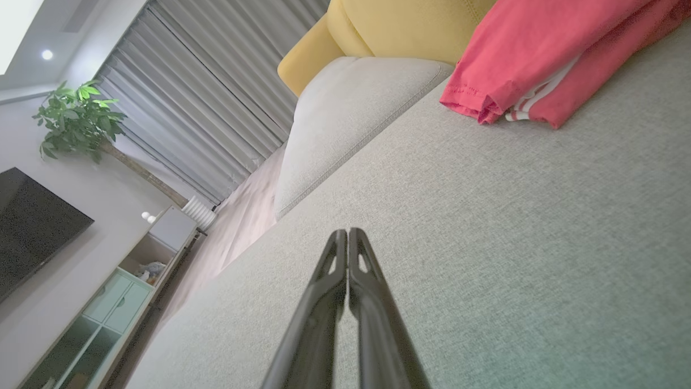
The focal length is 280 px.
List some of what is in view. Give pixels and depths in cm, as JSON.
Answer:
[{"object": "plant", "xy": [78, 116], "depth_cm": 260.3}, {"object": "garment", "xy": [549, 46], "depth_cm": 19.7}, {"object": "TV cabinet", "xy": [95, 307], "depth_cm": 173.9}]

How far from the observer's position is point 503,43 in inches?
9.43

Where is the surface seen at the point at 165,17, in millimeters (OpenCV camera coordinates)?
(-1977, -1941, 3134)

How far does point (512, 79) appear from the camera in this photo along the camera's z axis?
0.207 meters

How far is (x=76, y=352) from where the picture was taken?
5.235 ft

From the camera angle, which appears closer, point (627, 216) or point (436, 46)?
point (627, 216)

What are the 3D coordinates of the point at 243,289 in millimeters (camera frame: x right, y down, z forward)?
(-138, 129, 369)

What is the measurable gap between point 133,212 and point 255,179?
4.217ft

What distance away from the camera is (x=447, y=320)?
0.159 metres

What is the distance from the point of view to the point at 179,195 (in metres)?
3.292

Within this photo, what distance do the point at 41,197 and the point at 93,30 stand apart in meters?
2.037

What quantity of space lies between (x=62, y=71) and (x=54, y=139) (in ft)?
3.849

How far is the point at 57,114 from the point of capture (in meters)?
2.556

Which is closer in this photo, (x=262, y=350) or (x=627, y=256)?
(x=627, y=256)

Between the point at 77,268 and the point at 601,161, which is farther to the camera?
the point at 77,268

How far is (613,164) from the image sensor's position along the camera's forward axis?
0.157 meters

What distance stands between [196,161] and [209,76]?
3.640 ft

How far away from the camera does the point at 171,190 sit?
10.638 ft
